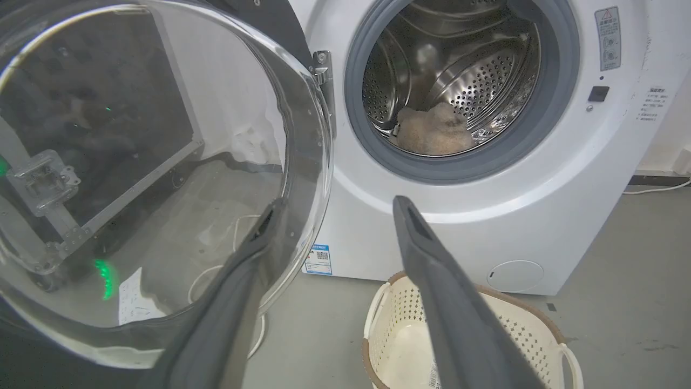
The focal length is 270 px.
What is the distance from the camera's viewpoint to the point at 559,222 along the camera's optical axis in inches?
18.78

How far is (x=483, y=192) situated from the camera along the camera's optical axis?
0.488 metres

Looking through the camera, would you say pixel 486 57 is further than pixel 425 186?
Yes

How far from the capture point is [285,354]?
55.8cm

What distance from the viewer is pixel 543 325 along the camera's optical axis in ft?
1.401

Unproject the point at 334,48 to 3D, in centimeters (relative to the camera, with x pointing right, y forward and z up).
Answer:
(-1.4, 39.8, 21.3)

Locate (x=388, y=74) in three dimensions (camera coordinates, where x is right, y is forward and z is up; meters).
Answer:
(0.128, 0.753, 0.328)

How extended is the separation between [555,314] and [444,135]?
48.5cm

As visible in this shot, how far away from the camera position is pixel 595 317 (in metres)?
0.567

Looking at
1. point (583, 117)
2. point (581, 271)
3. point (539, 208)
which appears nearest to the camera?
point (583, 117)

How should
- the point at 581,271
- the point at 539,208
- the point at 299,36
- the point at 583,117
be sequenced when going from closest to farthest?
the point at 299,36 → the point at 583,117 → the point at 539,208 → the point at 581,271

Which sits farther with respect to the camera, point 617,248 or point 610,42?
point 617,248

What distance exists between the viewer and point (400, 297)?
1.807 ft

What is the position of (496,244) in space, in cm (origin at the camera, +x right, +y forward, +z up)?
(31.1, 53.1, -11.4)

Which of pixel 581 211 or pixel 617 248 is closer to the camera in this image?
pixel 581 211

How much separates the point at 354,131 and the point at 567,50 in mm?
323

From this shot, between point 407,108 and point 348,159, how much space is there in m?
0.377

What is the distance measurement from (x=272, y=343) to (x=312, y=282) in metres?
0.174

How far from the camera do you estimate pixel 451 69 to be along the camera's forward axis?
718 mm

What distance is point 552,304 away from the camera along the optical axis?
0.605 m

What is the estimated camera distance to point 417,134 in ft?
2.201

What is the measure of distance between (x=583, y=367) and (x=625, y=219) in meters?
0.595

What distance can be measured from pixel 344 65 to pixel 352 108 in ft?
0.222
